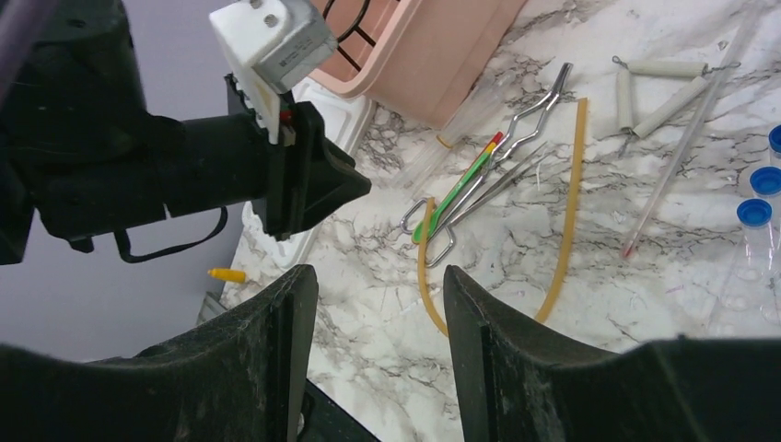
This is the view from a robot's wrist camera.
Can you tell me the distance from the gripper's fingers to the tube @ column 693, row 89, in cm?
Approx. 29 cm
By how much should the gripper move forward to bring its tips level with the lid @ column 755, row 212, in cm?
Approx. 5 cm
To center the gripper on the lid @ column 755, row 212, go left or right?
Right
